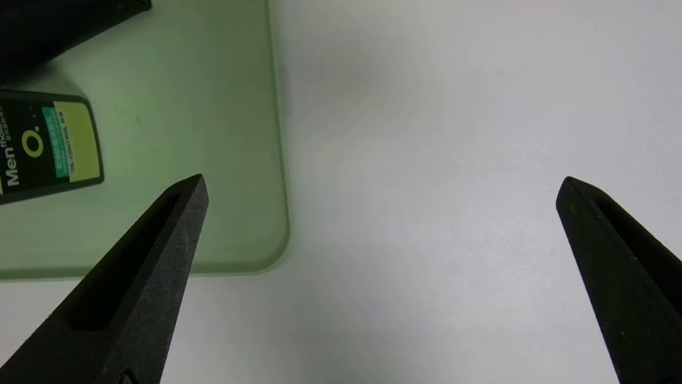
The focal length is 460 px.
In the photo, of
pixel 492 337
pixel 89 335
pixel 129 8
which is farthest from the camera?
pixel 492 337

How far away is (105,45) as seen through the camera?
325mm

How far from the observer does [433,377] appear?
0.333 meters

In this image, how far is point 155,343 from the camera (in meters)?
0.086

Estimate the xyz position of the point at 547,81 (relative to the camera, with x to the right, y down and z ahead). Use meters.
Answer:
(0.132, -0.071, 0.297)

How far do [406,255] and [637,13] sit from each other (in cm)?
21.0

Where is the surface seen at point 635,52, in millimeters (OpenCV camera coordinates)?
(184, -87, 289)

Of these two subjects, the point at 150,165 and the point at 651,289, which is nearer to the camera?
the point at 651,289

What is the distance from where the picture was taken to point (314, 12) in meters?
0.308

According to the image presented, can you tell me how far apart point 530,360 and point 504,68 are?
0.668ft

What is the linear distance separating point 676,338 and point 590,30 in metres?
0.275

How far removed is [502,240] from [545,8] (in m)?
0.151

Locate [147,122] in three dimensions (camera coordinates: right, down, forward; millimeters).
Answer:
(-138, -49, 330)

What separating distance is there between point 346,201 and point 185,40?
0.156 m

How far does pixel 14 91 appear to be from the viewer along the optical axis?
0.874ft

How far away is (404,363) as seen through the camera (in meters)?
0.334

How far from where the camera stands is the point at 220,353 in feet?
1.153

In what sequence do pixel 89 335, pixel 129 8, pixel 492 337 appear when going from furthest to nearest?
pixel 492 337
pixel 129 8
pixel 89 335

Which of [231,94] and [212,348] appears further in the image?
[212,348]

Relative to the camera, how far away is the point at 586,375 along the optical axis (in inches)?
12.57

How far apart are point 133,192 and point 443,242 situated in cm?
22.8

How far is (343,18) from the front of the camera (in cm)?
30.7

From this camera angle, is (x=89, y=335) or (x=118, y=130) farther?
(x=118, y=130)
